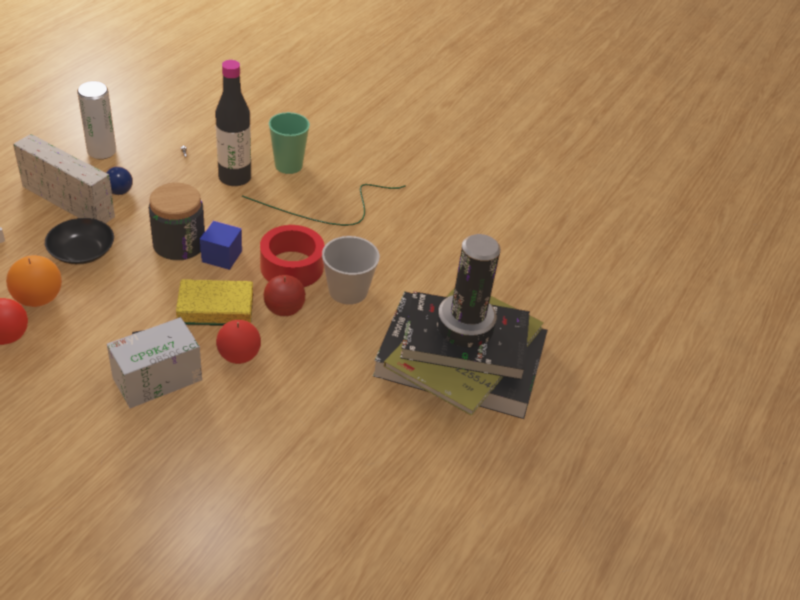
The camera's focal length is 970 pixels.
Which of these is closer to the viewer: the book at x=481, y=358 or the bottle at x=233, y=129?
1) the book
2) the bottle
1)
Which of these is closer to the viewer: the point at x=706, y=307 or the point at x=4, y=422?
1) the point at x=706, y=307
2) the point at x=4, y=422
2)
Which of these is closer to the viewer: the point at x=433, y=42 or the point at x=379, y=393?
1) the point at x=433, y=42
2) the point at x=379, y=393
2)
